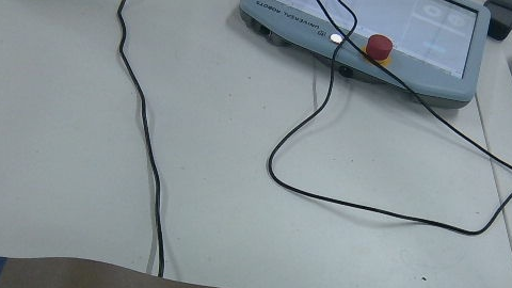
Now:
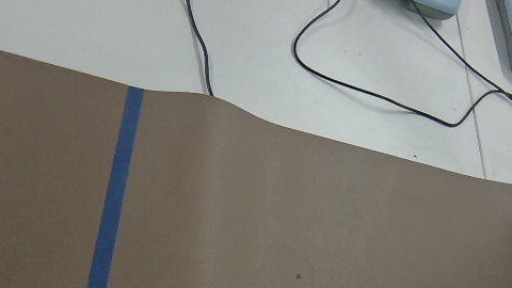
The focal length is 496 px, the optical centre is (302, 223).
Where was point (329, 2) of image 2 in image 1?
[315, 107]
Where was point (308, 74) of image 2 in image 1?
[287, 192]
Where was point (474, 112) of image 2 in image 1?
[503, 213]
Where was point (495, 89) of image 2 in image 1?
out of view
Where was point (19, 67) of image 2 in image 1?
out of view
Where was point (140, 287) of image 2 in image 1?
out of view
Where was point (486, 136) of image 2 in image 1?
out of view
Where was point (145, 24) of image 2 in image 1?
[94, 159]
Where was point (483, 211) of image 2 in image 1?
out of view
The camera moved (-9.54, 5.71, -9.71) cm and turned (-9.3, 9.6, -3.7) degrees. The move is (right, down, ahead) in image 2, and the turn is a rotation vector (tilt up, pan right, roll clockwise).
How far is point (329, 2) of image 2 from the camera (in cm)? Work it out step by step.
Match in image 1: (315, 107)
Lens distortion: small
Without the rotation = (315, 107) rotated by (9.3, -9.6, 3.7) degrees = (240, 15)
Parallax in x = 240 - 329 = -89 px
Pixels from centre = 240 - 302 = -62 px
Depth = (focal length · move right - pixels from centre · move ahead) / parallax = (496 · (-9.54) - (-62) · (-9.71)) / (-89) = (-4731.84 - 602.02) / (-89) = -5333.86 / (-89) = 59.9 cm
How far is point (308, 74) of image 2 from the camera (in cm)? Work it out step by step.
Match in image 1: (287, 192)
Lens distortion: small
Without the rotation = (287, 192) rotated by (9.3, -9.6, 3.7) degrees = (206, 104)
Parallax in x = 206 - 308 = -102 px
Pixels from centre = 206 - 302 = -96 px
Depth = (focal length · move right - pixels from centre · move ahead) / parallax = (496 · (-9.54) - (-96) · (-9.71)) / (-102) = (-4731.84 - 932.16) / (-102) = -5664 / (-102) = 55.5 cm
